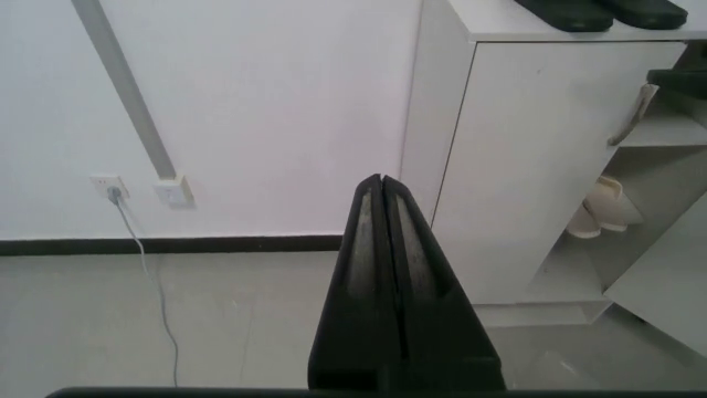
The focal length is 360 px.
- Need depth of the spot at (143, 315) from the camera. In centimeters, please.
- Approximately 103.6 centimetres.
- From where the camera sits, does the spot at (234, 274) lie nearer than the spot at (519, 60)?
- No.
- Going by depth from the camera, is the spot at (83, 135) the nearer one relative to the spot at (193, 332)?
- Yes.
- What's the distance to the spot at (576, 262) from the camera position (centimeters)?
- Close to 102.5 centimetres.
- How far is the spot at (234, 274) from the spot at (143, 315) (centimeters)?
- Around 27.7 centimetres.
